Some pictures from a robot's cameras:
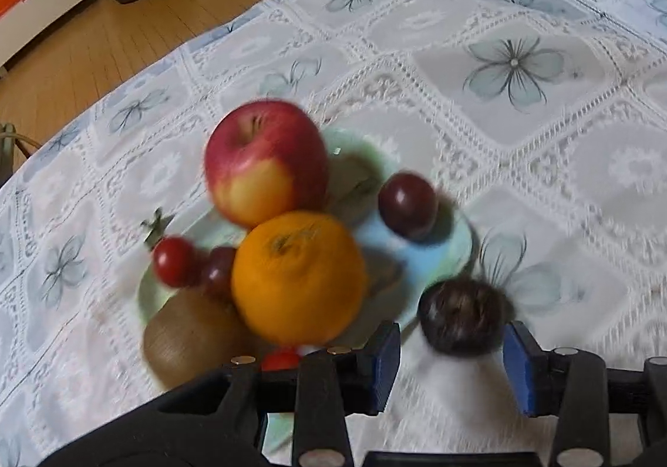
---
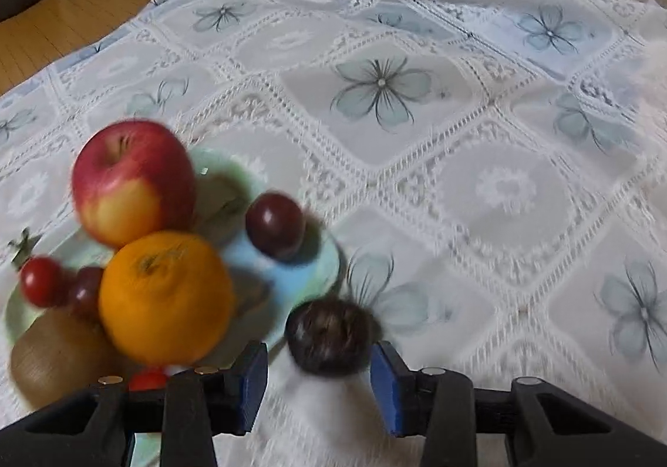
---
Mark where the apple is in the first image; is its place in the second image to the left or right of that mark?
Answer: left
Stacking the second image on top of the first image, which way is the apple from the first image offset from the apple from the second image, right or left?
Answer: right
